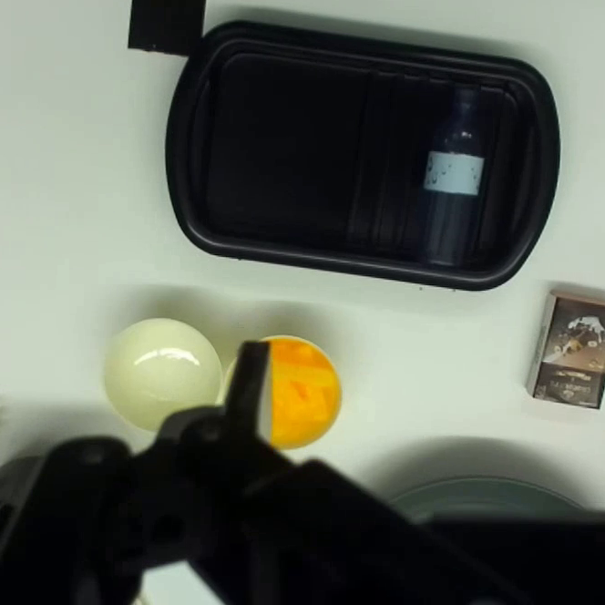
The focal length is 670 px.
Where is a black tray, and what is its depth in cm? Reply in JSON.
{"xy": [281, 154], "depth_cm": 46.7}
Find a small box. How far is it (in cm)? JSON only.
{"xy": [577, 351], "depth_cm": 47.1}
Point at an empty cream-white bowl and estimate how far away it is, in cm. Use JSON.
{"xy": [162, 372], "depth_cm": 48.4}
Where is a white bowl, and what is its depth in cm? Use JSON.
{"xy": [303, 390], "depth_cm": 46.9}
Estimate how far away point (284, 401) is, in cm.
47.0
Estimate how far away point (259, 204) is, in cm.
47.4
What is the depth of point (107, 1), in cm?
46.0
